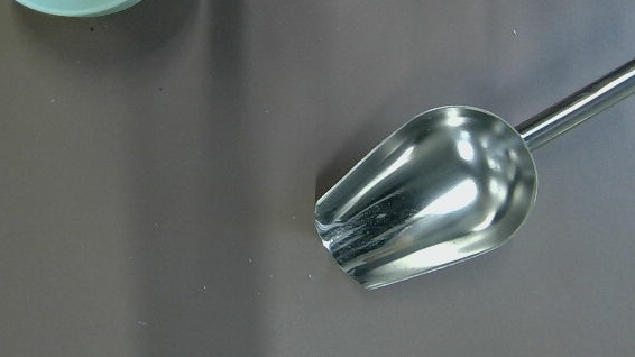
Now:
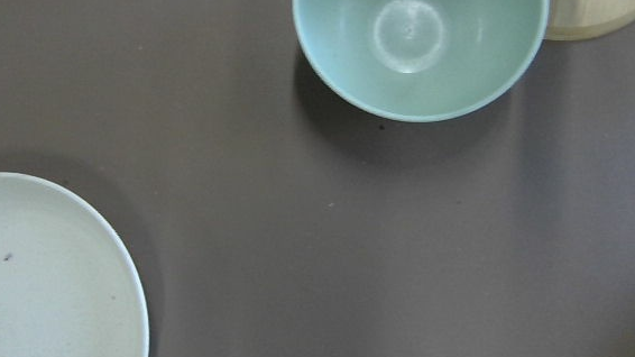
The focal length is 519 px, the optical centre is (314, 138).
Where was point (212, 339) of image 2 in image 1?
out of view
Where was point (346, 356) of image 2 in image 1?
[76, 224]
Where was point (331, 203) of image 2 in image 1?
[54, 99]
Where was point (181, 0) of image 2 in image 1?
out of view
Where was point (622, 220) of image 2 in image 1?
[293, 91]
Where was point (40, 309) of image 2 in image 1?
out of view
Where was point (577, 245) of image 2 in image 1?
[258, 114]
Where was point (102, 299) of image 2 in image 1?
out of view
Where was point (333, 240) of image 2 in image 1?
[58, 130]
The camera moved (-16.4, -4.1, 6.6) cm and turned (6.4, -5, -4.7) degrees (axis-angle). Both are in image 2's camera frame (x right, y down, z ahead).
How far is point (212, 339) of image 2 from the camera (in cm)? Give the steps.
Match in image 1: out of view, so can't triangulate
Depth ≈ 32.3 cm
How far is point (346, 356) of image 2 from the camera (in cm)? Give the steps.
Match in image 1: (76, 224)
Lens distortion: small
Corrected for the turn = (76, 224) rotated by (-6.4, 5, 4.7) degrees = (116, 263)
Parallax in x = 116 - 346 = -230 px
Pixels from centre = 116 - 314 = -198 px
Depth = (focal length * move right - pixels from centre * move ahead) / parallax = (519 * (-16.4) - (-198) * 6.6) / (-230) = (-8511.6 - (-1306.8)) / (-230) = -7204.8 / (-230) = 31.3 cm
